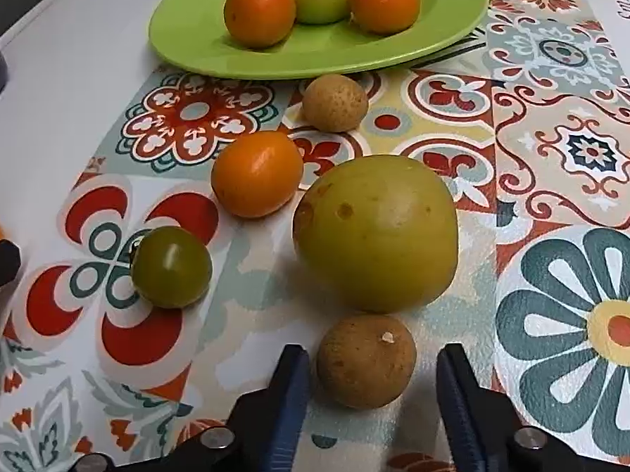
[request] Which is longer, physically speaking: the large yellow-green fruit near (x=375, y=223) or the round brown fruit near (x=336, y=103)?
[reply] large yellow-green fruit
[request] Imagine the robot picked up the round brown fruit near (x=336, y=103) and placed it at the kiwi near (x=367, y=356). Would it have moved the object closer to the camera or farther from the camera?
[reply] closer
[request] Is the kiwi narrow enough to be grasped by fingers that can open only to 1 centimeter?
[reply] No.
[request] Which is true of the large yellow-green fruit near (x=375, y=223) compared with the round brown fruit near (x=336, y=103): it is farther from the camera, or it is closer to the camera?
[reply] closer
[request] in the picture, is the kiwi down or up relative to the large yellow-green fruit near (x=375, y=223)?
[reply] down
